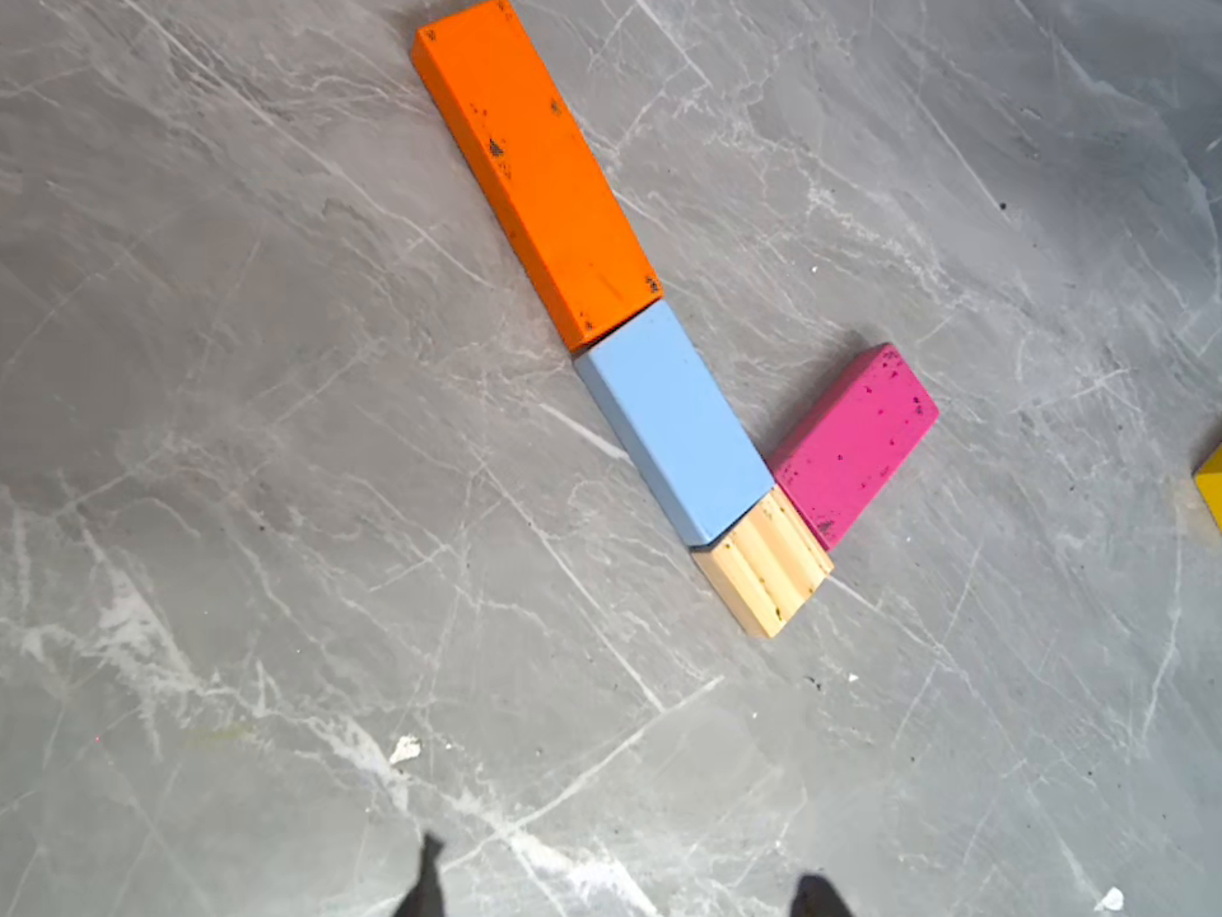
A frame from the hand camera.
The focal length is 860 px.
**Question:** At which pixel can you see the shorter magenta-pink rectangular block, and how far away, in m?
**Answer:** (852, 441), 0.259 m

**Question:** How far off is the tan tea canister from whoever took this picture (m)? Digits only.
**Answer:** Not found

